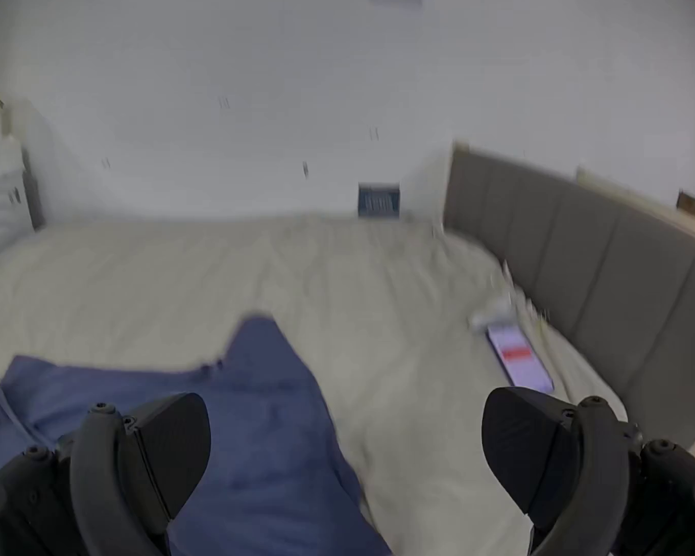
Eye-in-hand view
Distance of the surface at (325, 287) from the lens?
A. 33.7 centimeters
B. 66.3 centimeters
B.
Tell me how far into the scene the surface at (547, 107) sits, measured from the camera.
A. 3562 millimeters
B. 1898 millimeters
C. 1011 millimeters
C.
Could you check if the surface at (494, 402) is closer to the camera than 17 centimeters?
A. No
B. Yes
B.
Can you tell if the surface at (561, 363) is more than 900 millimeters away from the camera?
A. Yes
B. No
B.
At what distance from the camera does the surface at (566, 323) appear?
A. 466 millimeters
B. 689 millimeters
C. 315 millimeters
A.
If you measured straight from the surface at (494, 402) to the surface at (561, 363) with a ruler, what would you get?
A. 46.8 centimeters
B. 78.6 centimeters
A.
